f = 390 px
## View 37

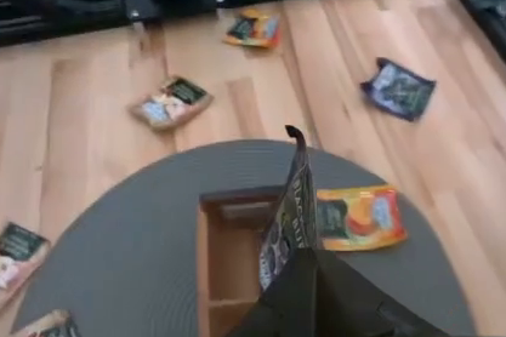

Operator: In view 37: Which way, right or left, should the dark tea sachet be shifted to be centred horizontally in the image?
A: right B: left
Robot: B
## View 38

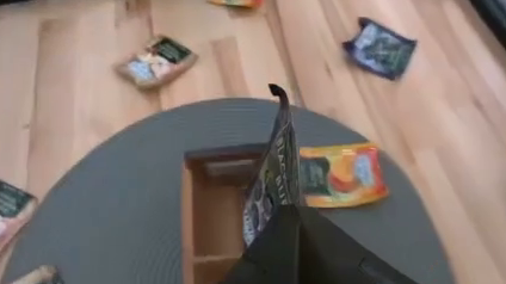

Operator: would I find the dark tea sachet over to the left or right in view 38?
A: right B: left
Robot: A
